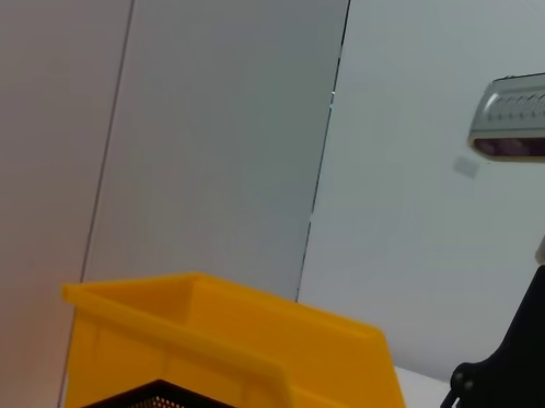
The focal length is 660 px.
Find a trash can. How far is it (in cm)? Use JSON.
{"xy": [220, 342], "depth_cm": 40.0}
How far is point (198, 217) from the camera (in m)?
0.672
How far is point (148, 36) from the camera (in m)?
0.569
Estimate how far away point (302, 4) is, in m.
0.799
